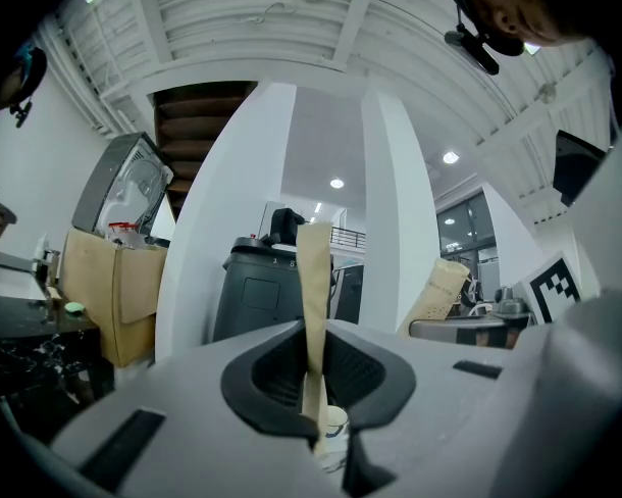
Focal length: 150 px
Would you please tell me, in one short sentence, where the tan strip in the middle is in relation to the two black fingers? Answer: The tan strip is between the two black fingers.
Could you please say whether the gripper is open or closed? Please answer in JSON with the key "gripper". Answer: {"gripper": "closed"}
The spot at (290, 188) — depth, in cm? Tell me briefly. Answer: It's about 611 centimetres away.
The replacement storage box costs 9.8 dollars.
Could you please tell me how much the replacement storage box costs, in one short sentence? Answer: The replacement storage box costs 9.8 dollars.
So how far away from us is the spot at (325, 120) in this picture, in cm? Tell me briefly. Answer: The depth is 359 centimetres.
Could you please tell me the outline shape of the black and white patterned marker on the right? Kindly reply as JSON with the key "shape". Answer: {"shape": "square"}
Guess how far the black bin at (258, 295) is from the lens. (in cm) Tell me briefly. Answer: Looks like 62 centimetres.
